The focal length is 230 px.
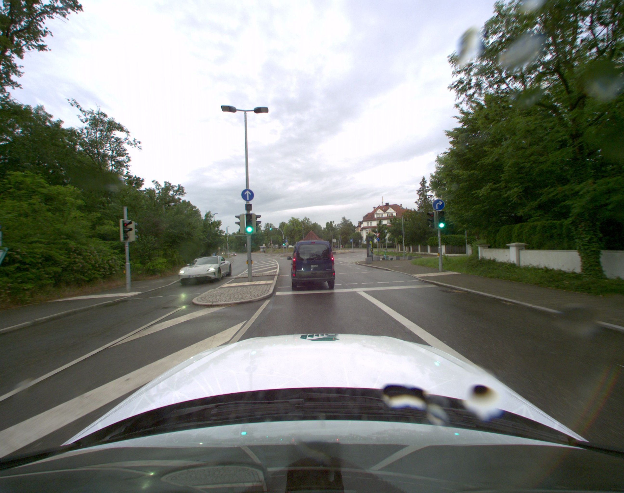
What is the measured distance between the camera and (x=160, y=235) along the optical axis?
18.3m

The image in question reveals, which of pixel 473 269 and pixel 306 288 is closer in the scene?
pixel 306 288

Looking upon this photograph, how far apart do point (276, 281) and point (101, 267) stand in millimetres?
9773

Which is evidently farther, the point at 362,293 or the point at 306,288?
the point at 306,288

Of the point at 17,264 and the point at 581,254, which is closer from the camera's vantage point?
the point at 581,254

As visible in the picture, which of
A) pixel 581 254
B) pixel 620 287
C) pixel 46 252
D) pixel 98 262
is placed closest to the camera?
pixel 620 287

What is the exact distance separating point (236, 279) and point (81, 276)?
22.1 ft

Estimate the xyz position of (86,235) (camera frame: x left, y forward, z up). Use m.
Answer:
(11.24, 11.42, 0.49)

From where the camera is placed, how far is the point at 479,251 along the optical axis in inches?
486

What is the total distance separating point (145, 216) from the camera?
17719mm

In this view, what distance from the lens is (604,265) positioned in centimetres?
669

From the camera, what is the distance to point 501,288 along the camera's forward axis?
7.29 meters

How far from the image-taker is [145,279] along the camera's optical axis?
51.5ft

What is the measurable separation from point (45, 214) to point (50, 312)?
6448mm

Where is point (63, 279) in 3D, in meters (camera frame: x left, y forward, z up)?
(11.36, 10.51, -1.52)

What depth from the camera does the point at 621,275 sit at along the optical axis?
6.31 meters

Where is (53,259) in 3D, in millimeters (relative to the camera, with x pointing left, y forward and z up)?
(11496, 10199, -627)

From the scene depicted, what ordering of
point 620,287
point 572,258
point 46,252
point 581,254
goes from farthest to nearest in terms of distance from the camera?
point 46,252, point 572,258, point 581,254, point 620,287

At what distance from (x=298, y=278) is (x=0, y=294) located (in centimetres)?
1055

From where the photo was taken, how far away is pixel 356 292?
7784 millimetres

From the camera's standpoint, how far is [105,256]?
42.5 ft

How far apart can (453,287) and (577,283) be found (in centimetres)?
303

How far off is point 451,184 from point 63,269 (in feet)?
63.1
